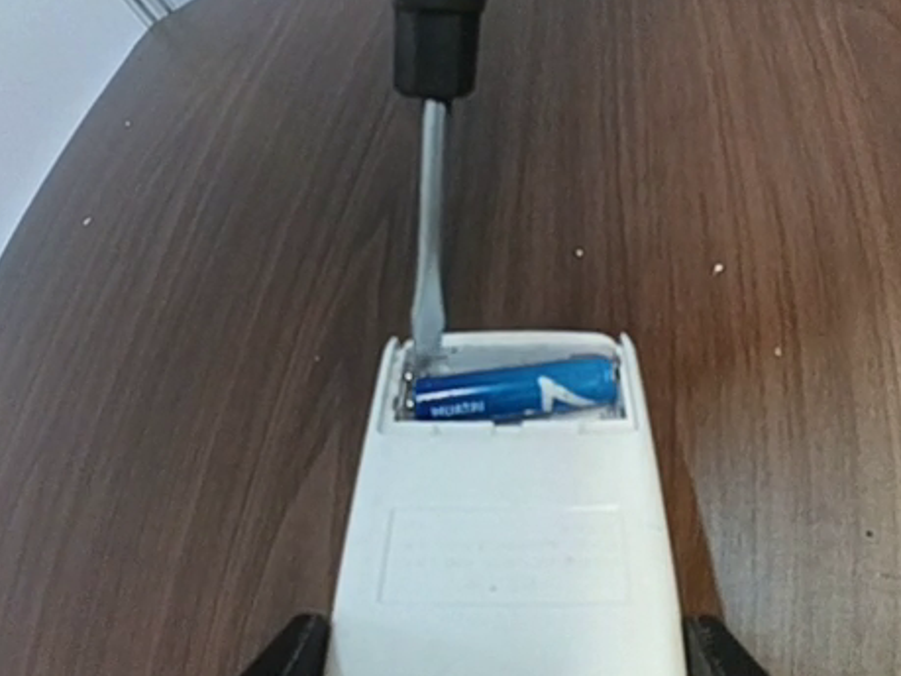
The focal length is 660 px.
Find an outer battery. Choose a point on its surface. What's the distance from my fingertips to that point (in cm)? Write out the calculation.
Where the fingertips would meet: pixel (501, 650), depth ≈ 9.3 cm
Outer battery: pixel (568, 386), depth ≈ 13.3 cm
Forward = object depth - fingertip depth = 13.3 - 9.3 = 4.0 cm
Right of the fingertips ≈ 1.4 cm
Down from the fingertips ≈ -3.7 cm
Distance = sqrt(forward^2 + right^2 + down^2) = sqrt(4.0^2 + 1.4^2 + (-3.7)^2) = 5.6 cm
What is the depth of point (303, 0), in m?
0.425
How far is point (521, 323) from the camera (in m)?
0.190
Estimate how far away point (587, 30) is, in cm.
25.8
